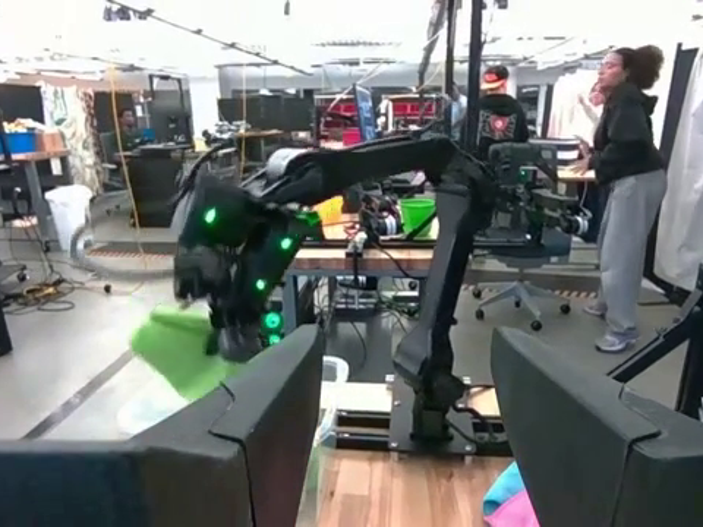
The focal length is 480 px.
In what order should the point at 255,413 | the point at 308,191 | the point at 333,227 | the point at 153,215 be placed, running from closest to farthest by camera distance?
the point at 255,413
the point at 308,191
the point at 333,227
the point at 153,215

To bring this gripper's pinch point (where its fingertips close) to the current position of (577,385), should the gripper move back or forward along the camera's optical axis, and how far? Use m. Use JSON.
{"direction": "back", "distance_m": 0.035}

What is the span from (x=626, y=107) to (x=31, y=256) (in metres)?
5.273

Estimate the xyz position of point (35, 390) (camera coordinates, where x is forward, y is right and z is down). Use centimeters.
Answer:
(260.7, -171.1, 68.8)

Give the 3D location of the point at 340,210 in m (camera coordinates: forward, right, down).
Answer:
(2.278, -0.051, -0.255)

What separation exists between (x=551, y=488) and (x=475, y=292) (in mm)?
3684

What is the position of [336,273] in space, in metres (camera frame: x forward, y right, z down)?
(1.741, -0.055, 0.035)

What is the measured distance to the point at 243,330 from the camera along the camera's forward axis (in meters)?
0.518

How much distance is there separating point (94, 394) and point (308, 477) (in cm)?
244.3

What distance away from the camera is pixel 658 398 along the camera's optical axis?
222.8 centimetres

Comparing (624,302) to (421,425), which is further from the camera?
(624,302)

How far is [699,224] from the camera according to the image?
3015mm

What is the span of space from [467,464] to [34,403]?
2593 millimetres

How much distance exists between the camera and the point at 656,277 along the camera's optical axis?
11.468ft

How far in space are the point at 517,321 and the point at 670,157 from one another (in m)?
1.654

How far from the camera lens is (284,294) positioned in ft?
6.408

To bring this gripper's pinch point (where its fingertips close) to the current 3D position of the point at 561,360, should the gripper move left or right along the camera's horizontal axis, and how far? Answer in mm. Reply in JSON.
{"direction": "right", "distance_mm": 23}

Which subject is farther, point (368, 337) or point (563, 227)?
point (368, 337)

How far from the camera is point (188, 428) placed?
0.204ft

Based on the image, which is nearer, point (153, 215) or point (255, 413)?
point (255, 413)

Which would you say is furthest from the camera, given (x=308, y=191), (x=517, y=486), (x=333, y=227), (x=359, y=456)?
(x=333, y=227)

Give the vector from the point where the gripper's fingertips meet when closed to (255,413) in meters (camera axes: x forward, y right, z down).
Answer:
(-0.044, -0.027, 0.001)

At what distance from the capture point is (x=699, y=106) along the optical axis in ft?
9.806

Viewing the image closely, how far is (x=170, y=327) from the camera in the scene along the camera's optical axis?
1.709 ft

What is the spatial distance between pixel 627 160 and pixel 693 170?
873mm

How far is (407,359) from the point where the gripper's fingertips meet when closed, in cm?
61.0

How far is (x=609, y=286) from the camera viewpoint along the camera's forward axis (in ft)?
9.220
